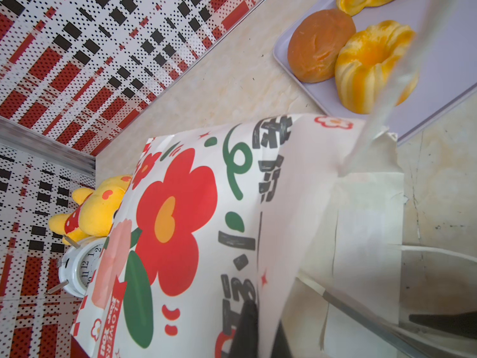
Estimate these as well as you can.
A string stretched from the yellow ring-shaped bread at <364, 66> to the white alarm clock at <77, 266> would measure four hundred thirty-two millimetres.
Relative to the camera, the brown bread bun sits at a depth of two hundred seventy-eight millimetres.
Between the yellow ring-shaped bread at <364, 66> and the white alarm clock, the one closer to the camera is the yellow ring-shaped bread.
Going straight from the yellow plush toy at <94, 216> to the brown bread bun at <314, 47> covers three hundred eighty-two millimetres.
